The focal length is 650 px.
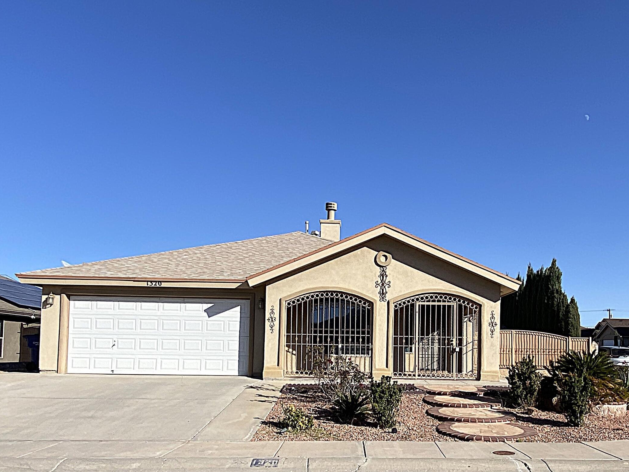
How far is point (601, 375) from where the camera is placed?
40.0ft

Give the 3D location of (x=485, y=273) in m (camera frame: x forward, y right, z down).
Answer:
(17.02, 4.58, 1.01)

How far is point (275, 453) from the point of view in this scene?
930cm

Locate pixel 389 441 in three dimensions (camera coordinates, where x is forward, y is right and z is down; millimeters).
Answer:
(10022, 1176, 3207)

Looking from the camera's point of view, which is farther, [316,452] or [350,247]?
[350,247]

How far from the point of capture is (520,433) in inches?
419

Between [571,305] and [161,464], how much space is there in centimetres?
3358

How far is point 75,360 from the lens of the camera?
18.4m

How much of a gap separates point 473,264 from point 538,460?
28.7ft

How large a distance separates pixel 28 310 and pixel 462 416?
19.0 meters

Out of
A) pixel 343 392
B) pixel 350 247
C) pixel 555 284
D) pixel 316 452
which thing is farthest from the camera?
pixel 555 284

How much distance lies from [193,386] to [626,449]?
395 inches

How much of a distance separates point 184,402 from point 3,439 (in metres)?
3.82

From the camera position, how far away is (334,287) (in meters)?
17.5

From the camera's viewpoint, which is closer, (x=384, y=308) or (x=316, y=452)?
(x=316, y=452)

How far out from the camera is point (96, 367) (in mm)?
18354

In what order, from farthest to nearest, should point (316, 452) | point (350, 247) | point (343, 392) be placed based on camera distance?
point (350, 247), point (343, 392), point (316, 452)

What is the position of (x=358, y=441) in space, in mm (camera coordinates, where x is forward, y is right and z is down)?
(10078, 695, 3202)

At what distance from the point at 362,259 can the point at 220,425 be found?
7252mm

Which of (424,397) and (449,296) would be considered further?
(449,296)

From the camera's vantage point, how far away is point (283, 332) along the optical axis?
1744 cm

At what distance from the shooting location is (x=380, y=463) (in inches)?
339

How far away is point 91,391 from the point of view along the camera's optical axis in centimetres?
1504
